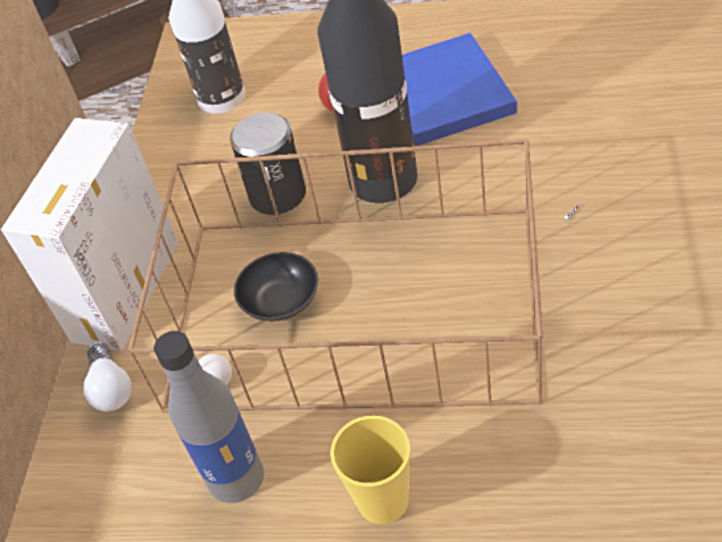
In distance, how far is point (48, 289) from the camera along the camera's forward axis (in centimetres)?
106.6

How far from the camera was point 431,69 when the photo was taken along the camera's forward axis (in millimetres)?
1339

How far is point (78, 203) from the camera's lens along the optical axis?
100.6cm

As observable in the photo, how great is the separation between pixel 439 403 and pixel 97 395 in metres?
0.361

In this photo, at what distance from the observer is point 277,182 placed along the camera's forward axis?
1.189 meters

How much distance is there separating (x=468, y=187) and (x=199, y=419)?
1.639 feet

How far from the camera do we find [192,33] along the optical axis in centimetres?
127.5

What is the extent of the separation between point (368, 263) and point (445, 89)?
0.951ft

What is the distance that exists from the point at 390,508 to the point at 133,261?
422 millimetres

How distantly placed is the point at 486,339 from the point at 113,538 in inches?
16.52

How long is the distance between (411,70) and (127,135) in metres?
0.434

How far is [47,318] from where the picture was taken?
5.050ft

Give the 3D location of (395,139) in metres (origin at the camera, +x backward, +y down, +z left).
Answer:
(-1.153, -0.152, -0.040)

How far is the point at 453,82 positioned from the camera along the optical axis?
131.5 centimetres

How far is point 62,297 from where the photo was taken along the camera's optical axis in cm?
107.0

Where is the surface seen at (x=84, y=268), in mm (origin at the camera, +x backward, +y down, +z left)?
(-1031, -3, 289)

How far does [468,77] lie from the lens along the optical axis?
131.8cm

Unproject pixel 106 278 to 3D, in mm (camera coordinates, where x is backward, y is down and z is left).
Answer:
(-1076, 9, 277)
